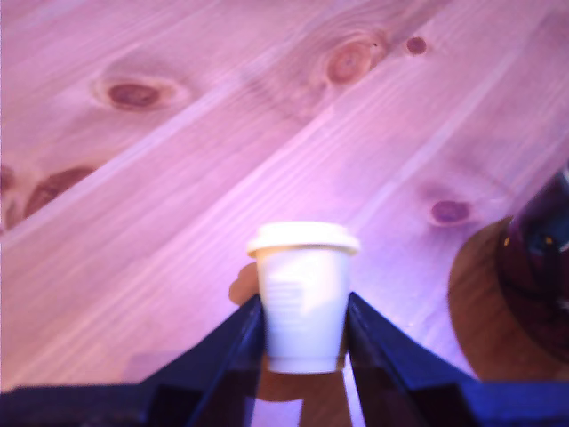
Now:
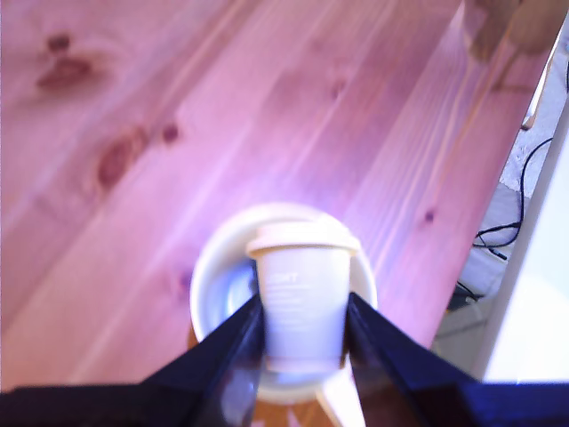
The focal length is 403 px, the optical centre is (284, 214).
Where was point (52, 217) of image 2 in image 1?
[269, 105]
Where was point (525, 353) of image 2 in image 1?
out of view
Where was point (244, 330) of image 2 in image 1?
on the gripper
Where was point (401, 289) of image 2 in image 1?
out of view
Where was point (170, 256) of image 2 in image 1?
[418, 180]
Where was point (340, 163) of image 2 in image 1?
out of view
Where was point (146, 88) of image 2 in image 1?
out of view
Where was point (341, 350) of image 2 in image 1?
moved
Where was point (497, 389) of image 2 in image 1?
on the gripper
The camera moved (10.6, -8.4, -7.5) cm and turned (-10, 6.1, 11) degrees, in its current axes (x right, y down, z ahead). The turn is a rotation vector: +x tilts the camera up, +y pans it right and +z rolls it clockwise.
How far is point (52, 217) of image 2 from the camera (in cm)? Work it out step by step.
Match in image 1: (269, 105)
Lens distortion: small
Without the rotation = (269, 105) rotated by (10, -6.1, -11) degrees = (194, 33)
Shift in y = 33 - 217 = -184 px
Pixels from centre = 33 - 214 = -181 px
Depth = (focal length · move down - pixels from centre · move ahead) / shift = (403 · (-8.4) - (-181) · (-7.5)) / (-184) = (-3385.2 - 1357.5) / (-184) = -4742.7 / (-184) = 25.8 cm
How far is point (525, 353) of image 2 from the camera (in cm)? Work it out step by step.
Match in image 1: out of view, so can't triangulate
Depth ≈ 24.8 cm
